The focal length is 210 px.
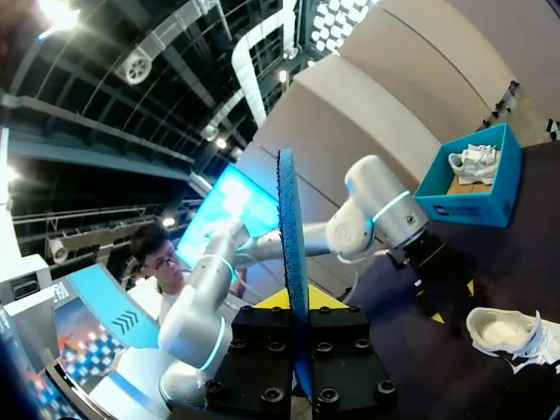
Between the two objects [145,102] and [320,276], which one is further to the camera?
[145,102]

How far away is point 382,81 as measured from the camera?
66.62 inches

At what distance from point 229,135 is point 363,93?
254.62 inches

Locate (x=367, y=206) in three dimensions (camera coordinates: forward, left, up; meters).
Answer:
(0.371, -0.165, 0.008)

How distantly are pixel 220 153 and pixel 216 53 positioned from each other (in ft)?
13.07

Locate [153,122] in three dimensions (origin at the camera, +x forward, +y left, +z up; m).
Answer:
(5.134, 3.926, 2.611)

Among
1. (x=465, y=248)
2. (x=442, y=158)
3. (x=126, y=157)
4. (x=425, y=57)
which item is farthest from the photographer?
(x=126, y=157)

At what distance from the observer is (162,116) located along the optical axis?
528.9 cm

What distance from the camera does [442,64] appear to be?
124.8 centimetres

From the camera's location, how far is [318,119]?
1.65m

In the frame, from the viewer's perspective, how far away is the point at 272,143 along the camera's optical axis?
187.4 centimetres

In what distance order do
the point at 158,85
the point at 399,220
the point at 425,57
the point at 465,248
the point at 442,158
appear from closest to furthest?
the point at 399,220
the point at 465,248
the point at 442,158
the point at 425,57
the point at 158,85

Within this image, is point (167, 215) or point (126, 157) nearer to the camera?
point (126, 157)

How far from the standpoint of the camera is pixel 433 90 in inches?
58.13

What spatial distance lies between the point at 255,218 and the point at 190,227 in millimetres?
625

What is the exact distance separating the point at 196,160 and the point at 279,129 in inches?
264.00

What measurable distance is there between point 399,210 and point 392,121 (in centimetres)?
173.9

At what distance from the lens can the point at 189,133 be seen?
6.76 m

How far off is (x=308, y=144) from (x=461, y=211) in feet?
4.83

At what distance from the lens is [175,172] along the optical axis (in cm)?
666.1

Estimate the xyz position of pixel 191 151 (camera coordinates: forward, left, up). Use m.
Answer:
(7.496, 3.531, 2.270)

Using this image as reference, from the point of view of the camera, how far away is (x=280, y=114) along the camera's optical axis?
1735mm

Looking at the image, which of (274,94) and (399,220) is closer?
(399,220)
